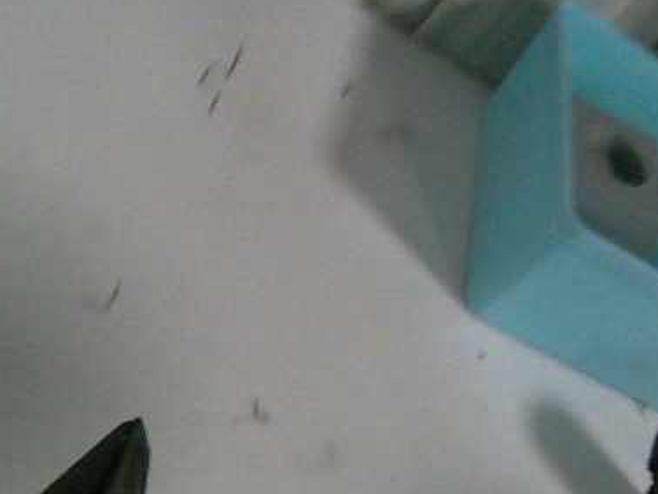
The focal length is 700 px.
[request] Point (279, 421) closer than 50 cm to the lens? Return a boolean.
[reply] true
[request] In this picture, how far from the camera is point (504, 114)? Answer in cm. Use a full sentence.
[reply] Relative to the camera, point (504, 114) sits at a depth of 53.0 cm.
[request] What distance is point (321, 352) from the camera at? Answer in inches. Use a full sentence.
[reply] The distance between the lens and point (321, 352) is 14.7 in.
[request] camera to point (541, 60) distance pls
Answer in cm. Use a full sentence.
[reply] Point (541, 60) lies at roughly 50.6 cm from the camera.
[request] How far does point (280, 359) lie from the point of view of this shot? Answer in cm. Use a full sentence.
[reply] From where the picture was taken, point (280, 359) is about 35.9 cm away.
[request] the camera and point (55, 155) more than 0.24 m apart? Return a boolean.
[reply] true
